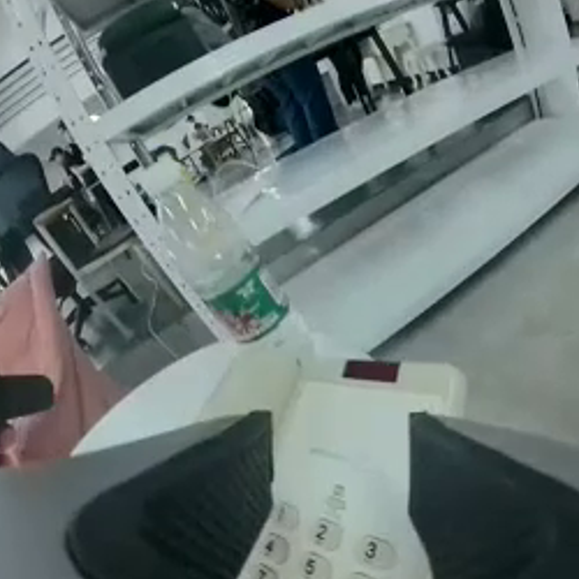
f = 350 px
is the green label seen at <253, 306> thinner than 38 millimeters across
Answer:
No
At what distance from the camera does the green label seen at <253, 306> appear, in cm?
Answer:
29.2 centimeters
